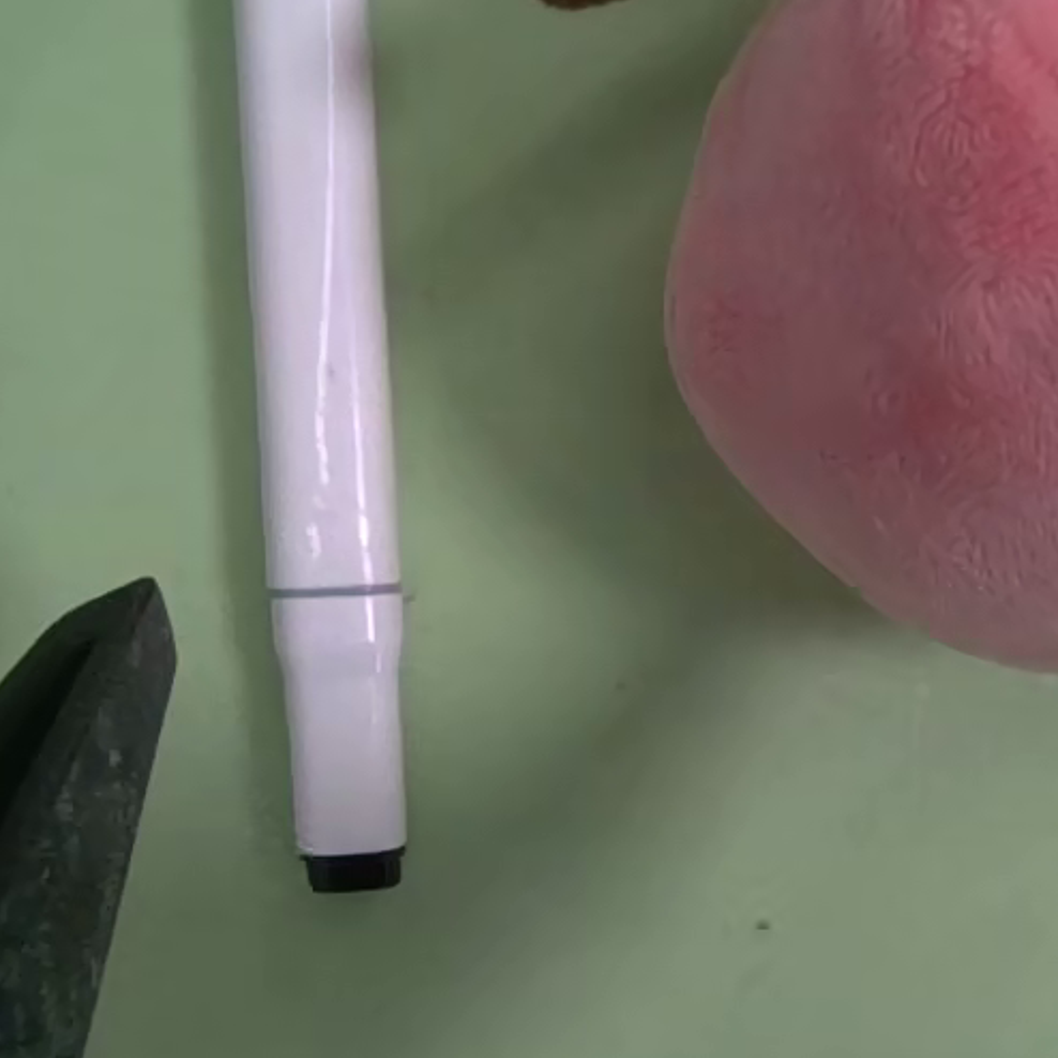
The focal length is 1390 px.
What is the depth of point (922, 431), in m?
0.116
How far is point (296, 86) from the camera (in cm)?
16.1
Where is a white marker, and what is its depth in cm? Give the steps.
Position in the image: (343, 615)
Endpoints: (260, 398), (389, 391)
Apparent size = √((389 − 260)² + (398 − 391)²) = 129 px
Real size ≈ 1.5 cm
Distance from the camera = focal length × real size ÷ apparent size = 1390 × 1.5 ÷ 129 = 16.2 cm
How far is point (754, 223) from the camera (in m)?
0.120
